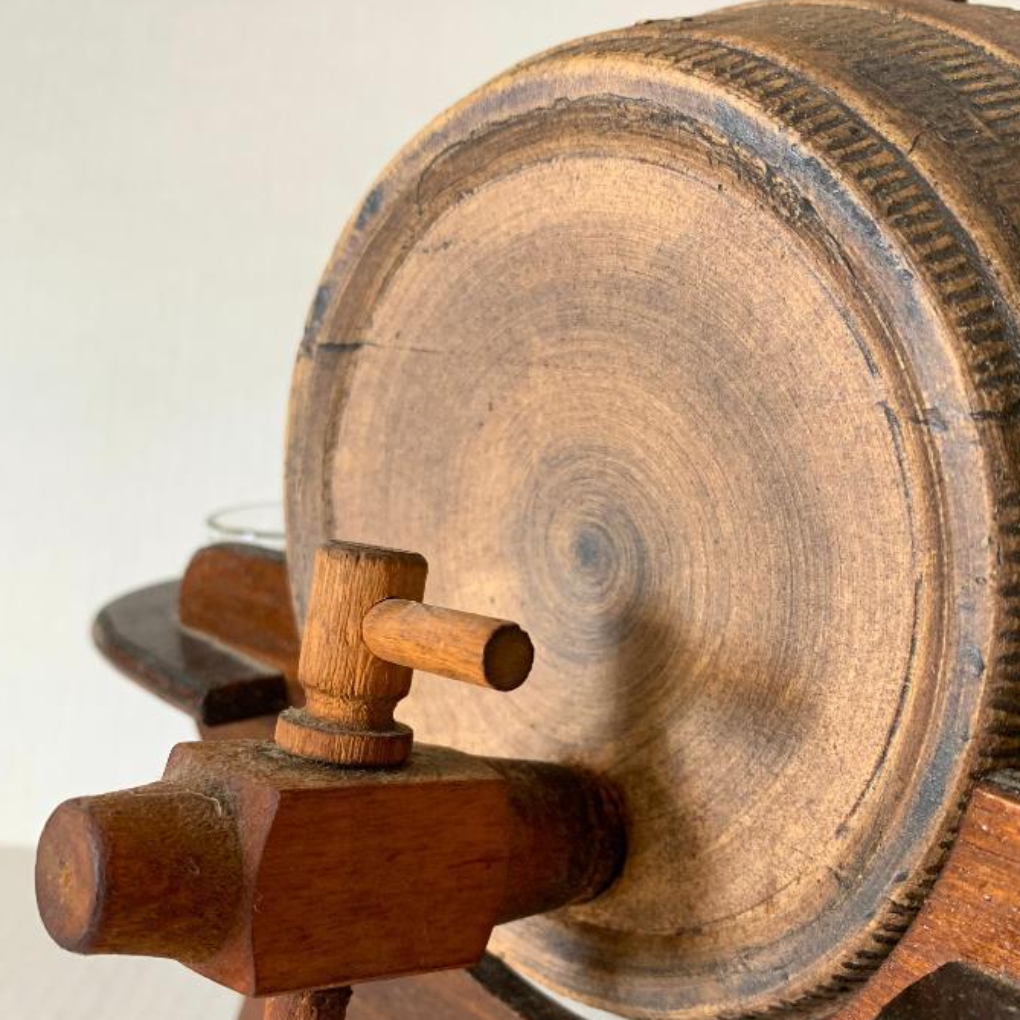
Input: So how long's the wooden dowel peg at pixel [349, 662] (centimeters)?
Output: 2.9 cm
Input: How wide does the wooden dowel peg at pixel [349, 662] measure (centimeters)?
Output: 1.5 cm
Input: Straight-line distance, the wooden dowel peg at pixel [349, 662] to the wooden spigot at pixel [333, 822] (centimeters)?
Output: 2.4 cm
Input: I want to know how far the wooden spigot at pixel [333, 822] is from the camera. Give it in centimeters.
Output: 34.5 cm
